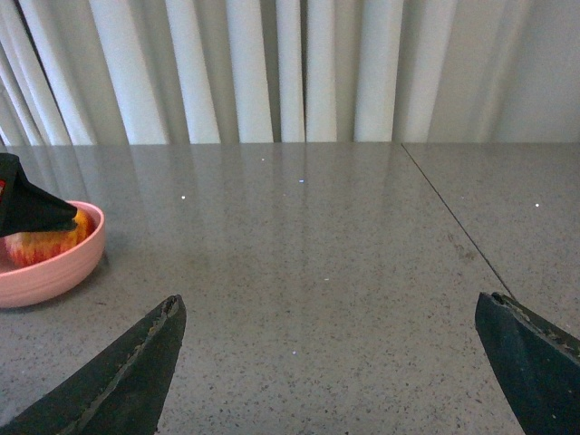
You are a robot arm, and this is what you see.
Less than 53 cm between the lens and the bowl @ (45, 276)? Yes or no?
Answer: yes
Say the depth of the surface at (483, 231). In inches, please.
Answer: 16.6 in
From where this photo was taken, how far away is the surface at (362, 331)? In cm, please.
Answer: 29.1 cm
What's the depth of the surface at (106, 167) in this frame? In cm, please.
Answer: 61.4 cm
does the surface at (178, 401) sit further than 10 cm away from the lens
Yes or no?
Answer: yes
